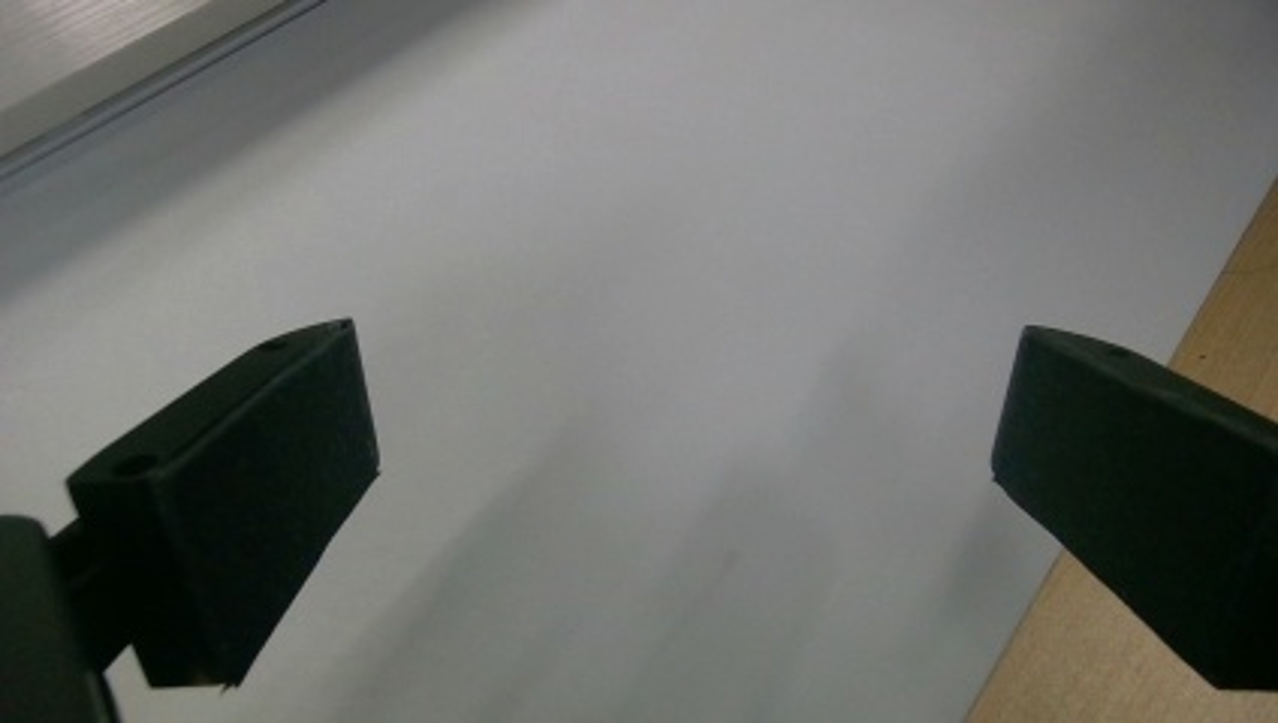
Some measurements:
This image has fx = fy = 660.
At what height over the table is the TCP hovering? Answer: 1.0 inches
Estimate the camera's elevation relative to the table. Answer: 4.9 inches
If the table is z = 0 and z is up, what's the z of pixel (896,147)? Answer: 0.0 inches
